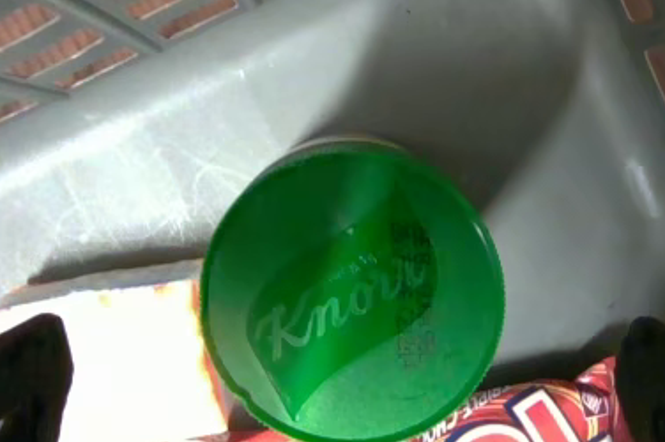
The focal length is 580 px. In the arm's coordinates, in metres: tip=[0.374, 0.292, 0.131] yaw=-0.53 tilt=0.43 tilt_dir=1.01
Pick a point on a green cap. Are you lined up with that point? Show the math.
Green cap: at (351, 280)
Going straight down, the gripper lands at: (335, 303)
Error right in the picture ≈ 0.004 m
Error up in the picture ≈ 0.005 m
Picture right, in the arm's axes = (cos(yaw), sin(yaw)) = (cos(-0.53), sin(-0.53)) = (0.863, -0.506)
Picture up, in the arm's axes = (-sin(yaw), cos(yaw)) = (0.506, 0.863)
Move = error right · picture right + error up · picture up = 0.004 · (0.863, -0.506) + 0.005 · (0.506, 0.863) = (0.006, 0.002) m
New position = tip + move = (0.374, 0.292) + (0.006, 0.002) = (0.380, 0.294) m
Distance to move = √(0.006² + 0.002²) = 0.006 m
Lined up (within 0.02 m)? 0.006 < 0.02, so yes
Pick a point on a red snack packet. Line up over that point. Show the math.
Red snack packet: at (547, 421)
Going straight down, the gripper lands at: (335, 303)
Error right in the picture ≈ 0.072 m
Error up in the picture ≈ -0.060 m
Picture right, in the arm's axes = (cos(yaw), sin(yaw)) = (cos(-0.53), sin(-0.53)) = (0.863, -0.506)
Picture up, in the arm's axes = (-sin(yaw), cos(yaw)) = (0.506, 0.863)
Move = error right · picture right + error up · picture up = 0.072 · (0.863, -0.506) + (-0.060) · (0.506, 0.863) = (0.032, -0.088) m
New position = tip + move = (0.374, 0.292) + (0.032, -0.088) = (0.406, 0.204) m
Distance to move = √(0.032² + (-0.088)²) = 0.094 m
Already lined up (within 0.02 m)? 0.094 ≥ 0.02, so no
